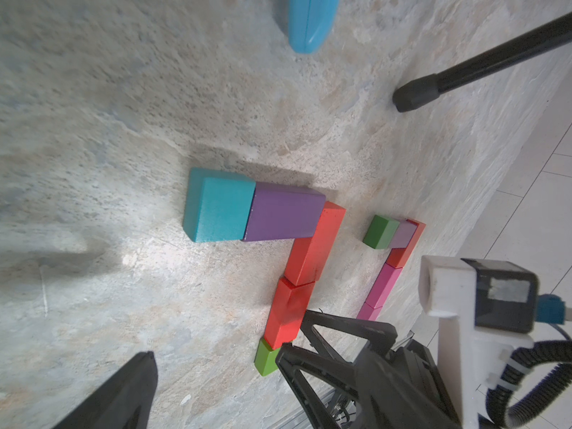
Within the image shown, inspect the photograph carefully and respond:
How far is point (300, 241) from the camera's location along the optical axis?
0.17 metres

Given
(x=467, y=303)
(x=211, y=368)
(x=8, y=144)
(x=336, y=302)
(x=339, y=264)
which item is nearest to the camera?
(x=8, y=144)

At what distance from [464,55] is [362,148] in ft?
0.47

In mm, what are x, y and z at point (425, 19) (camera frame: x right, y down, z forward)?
(94, -124, 181)

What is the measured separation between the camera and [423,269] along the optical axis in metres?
0.17

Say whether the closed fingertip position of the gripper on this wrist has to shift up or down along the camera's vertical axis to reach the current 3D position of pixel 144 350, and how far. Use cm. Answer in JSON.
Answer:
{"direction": "down", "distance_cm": 1.9}

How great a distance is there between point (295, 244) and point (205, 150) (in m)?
0.10

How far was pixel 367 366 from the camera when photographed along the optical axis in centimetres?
8.5

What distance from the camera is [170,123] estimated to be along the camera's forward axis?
9.3 cm

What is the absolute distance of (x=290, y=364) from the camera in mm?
168

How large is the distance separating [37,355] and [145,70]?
120 millimetres

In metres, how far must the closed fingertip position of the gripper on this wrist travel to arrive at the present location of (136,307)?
0.07

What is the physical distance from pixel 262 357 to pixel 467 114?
0.33 m

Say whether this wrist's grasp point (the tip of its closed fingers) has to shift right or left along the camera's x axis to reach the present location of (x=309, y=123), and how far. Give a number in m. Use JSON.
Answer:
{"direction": "right", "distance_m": 0.024}

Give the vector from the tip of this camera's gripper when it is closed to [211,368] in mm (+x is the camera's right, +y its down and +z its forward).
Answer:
(-46, 56, 81)

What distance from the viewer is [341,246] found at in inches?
9.12

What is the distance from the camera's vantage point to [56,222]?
79 millimetres

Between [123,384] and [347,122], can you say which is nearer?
[123,384]

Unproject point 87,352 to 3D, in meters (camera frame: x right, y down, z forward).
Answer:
(-0.097, 0.063, 0.103)

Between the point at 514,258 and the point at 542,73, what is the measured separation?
0.38 m

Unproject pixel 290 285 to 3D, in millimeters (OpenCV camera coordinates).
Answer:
(3, 51, 181)

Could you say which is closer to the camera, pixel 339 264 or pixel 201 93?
pixel 201 93

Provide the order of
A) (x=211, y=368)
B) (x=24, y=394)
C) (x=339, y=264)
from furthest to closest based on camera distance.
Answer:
(x=339, y=264) > (x=211, y=368) > (x=24, y=394)

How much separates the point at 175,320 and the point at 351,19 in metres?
0.18

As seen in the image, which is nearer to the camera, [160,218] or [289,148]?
[160,218]

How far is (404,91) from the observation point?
7.20 inches

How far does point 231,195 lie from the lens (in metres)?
0.11
